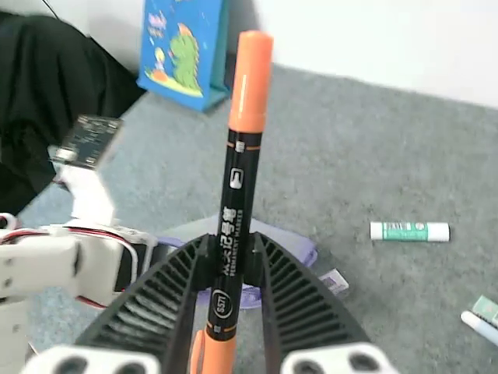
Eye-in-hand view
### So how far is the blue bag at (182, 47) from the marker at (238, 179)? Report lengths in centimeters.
60.1 cm

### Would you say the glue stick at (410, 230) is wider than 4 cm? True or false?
False

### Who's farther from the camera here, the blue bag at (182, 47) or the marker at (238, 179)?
The blue bag

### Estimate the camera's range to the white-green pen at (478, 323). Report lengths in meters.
0.338 m

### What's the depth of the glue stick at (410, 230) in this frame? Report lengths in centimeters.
41.2 cm

